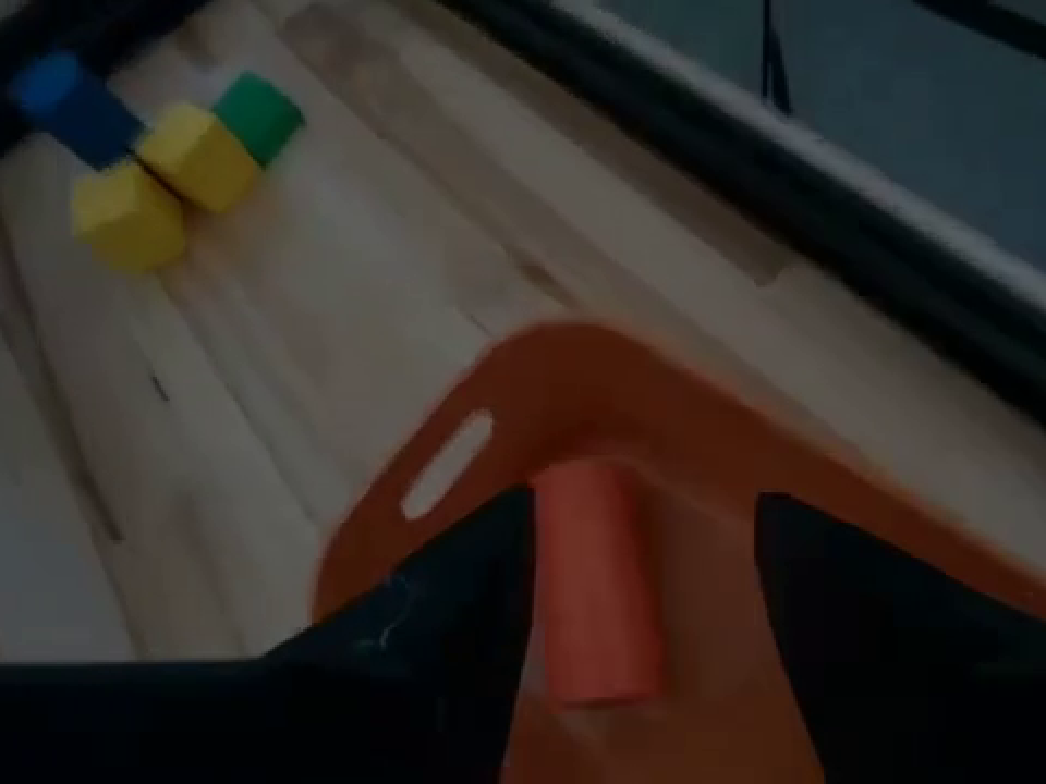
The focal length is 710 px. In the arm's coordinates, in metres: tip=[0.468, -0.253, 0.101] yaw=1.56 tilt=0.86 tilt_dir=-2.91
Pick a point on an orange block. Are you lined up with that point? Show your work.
Orange block: pixel (596, 586)
Where the gripper would land, going straight down: (723, 622)
Error right in the picture ≈ -0.030 m
Error up in the picture ≈ 0.007 m
Picture right, in the arm's axes = (cos(yaw), sin(yaw)) = (cos(1.56), sin(1.56)) = (0.011, 1.000)
Picture up, in the arm's axes = (-sin(yaw), cos(yaw)) = (-1.000, 0.011)
Move = error right × picture right + error up × picture up = -0.030 × (0.011, 1.000) + 0.007 × (-1.000, 0.011) = (-0.007, -0.030) m
Target = tip + move = (0.468, -0.253) + (-0.007, -0.030) = (0.461, -0.283) m
Distance to move = √((-0.007)² + (-0.030)²) = 0.031 m
Lined up (within 0.02 m)? 0.031 ≥ 0.02, so no
